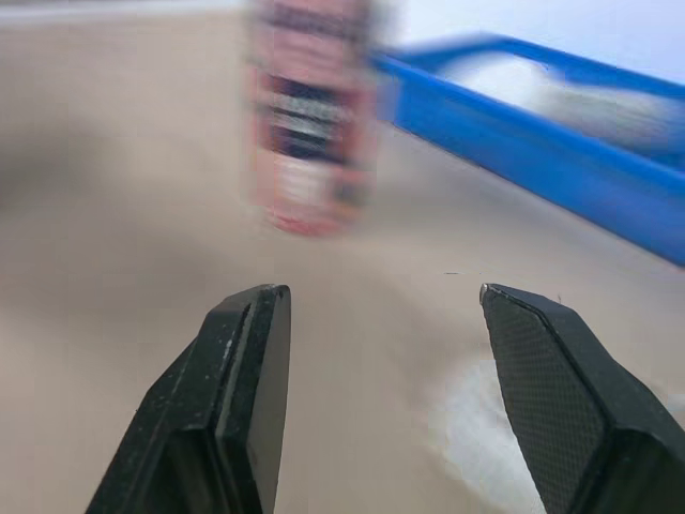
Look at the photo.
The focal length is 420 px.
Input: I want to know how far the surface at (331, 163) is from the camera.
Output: The distance between the lens and the surface at (331, 163) is 24.8 centimetres.
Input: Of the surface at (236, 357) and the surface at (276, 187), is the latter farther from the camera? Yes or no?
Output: Yes
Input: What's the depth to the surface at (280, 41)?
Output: Seen from the camera, the surface at (280, 41) lies at a depth of 20.9 centimetres.
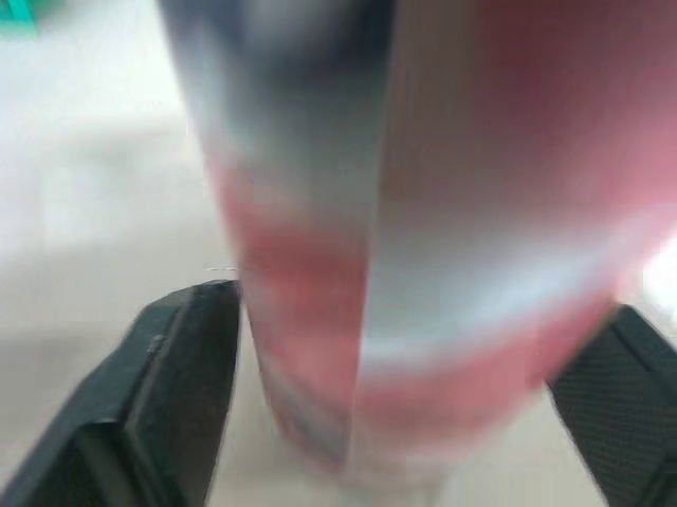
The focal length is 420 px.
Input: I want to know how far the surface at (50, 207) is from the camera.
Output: The distance between the lens and the surface at (50, 207) is 16.4 centimetres.
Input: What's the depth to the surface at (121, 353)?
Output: Seen from the camera, the surface at (121, 353) lies at a depth of 6.4 centimetres.
